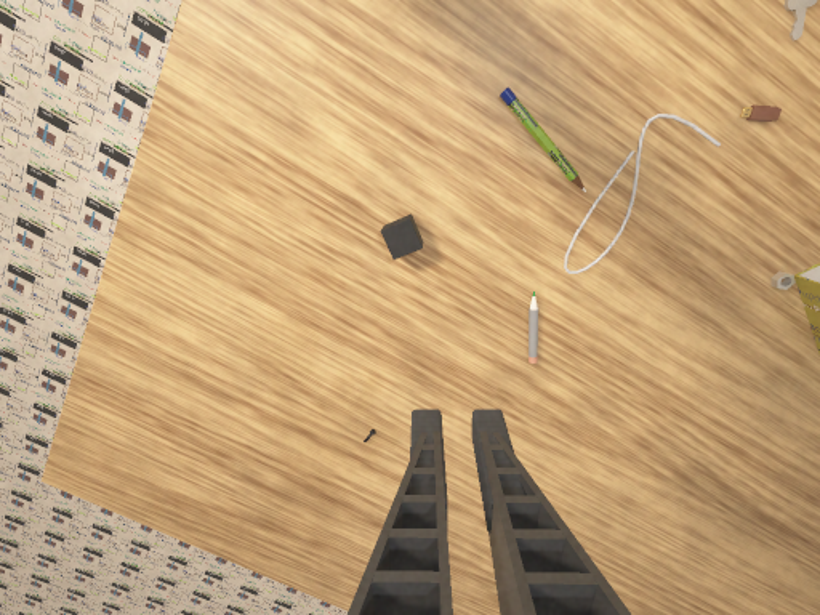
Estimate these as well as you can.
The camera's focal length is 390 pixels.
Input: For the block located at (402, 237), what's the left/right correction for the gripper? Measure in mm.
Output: left 30 mm
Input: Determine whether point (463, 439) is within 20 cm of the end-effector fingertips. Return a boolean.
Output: false
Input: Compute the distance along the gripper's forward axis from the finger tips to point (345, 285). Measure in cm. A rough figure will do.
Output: 30 cm
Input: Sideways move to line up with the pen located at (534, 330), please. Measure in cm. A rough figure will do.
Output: right 11 cm
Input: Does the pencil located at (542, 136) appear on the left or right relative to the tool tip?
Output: right
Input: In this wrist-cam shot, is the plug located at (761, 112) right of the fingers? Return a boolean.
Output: true
